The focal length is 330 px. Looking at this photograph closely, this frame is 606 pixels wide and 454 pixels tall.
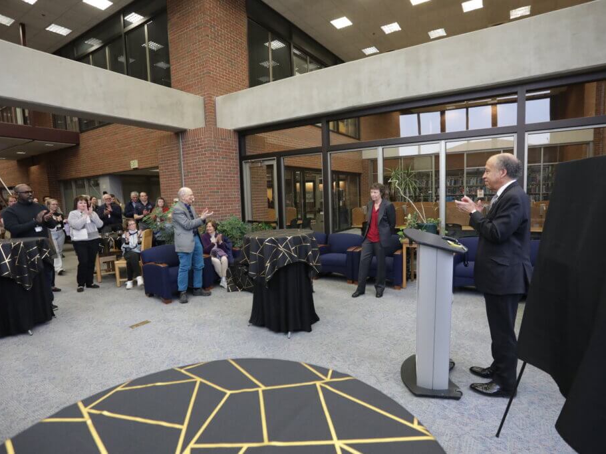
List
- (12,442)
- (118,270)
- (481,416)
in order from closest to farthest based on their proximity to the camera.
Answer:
(12,442) < (481,416) < (118,270)

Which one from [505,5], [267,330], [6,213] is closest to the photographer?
[267,330]

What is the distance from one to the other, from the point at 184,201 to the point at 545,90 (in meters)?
5.68

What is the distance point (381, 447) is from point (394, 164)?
19.3ft

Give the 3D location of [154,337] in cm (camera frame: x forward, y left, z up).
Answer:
(389, 173, -129)

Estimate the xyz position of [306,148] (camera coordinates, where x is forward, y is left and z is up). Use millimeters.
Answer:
(6873, -78, 1651)

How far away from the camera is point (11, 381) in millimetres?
3102

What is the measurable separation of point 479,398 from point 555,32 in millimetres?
4849

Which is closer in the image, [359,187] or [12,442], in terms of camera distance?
[12,442]

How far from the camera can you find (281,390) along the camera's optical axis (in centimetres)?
119

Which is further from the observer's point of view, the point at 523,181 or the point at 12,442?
the point at 523,181

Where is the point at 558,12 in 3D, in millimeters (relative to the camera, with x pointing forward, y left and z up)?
(4286, -3454, 2895)

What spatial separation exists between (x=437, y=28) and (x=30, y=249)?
438 inches

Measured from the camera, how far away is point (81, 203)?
5.88 m

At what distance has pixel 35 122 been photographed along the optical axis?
41.0ft

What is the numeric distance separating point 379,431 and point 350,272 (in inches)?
193

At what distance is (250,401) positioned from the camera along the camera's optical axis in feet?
3.71

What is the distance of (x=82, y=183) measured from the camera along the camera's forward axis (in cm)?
1199

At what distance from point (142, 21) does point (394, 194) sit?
26.3 ft

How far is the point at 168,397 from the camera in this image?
1.17 meters

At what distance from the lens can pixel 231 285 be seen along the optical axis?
5.64 metres

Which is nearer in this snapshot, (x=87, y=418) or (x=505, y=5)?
(x=87, y=418)

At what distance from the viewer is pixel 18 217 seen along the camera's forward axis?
196 inches
